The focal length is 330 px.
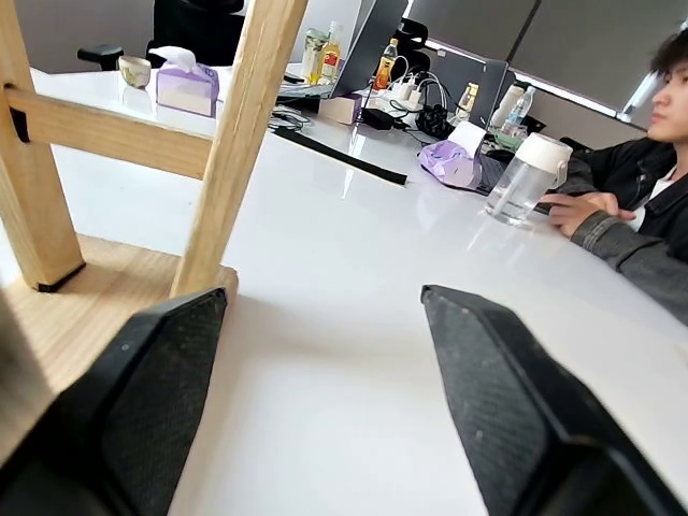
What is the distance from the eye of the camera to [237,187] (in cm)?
15.3

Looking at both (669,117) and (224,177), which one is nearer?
(224,177)

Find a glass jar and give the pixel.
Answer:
(524, 177)

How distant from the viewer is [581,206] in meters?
0.660

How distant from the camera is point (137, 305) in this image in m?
0.213

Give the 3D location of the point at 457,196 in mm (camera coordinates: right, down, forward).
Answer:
(239, -163, 662)

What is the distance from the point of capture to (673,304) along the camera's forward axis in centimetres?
51.1

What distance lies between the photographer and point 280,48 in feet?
0.417

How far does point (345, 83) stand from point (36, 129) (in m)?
0.718

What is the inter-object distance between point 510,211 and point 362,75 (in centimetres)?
48.8

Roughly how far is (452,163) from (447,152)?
40mm

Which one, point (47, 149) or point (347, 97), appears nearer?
point (47, 149)

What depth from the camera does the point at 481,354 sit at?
2.65 inches

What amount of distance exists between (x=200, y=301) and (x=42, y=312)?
17.8cm

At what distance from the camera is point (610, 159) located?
2.839ft

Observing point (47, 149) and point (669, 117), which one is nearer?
point (47, 149)

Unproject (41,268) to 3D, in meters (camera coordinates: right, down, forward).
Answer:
(-0.178, -0.005, 0.194)

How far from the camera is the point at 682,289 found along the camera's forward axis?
1.649ft
